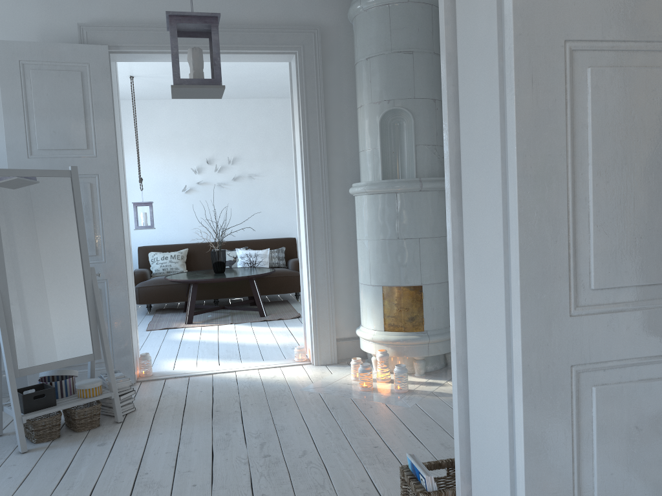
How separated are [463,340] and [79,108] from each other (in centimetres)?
325

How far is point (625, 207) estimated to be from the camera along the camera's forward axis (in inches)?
51.0

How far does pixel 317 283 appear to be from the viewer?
4.29 metres

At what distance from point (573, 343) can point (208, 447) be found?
2.11m

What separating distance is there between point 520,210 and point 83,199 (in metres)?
3.35

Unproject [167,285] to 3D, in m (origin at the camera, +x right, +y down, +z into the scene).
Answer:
(-2.02, 0.33, 7.05)

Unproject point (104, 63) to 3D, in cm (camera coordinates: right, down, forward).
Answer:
(-153, -131, 386)

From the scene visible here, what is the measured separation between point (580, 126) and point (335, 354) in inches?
130

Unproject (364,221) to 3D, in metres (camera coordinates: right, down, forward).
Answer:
(0.24, -0.26, 3.97)

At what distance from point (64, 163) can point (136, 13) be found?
1.15 m

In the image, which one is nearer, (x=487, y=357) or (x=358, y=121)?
(x=487, y=357)

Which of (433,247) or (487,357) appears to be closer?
(487,357)

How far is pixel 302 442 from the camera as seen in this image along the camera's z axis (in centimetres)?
289

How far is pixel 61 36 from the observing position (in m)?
3.88

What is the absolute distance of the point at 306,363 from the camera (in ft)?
14.4

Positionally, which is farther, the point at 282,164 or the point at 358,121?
the point at 282,164

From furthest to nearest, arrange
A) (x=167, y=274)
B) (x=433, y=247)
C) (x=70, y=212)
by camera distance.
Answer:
(x=167, y=274) > (x=433, y=247) > (x=70, y=212)

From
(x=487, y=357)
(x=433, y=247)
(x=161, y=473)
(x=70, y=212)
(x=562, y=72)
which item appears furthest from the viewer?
(x=433, y=247)

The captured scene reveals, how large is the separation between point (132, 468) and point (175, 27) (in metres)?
2.00

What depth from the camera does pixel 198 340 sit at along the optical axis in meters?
5.46

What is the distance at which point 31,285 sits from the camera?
3.13 metres

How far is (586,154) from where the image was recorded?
4.19ft

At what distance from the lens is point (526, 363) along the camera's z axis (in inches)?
50.1
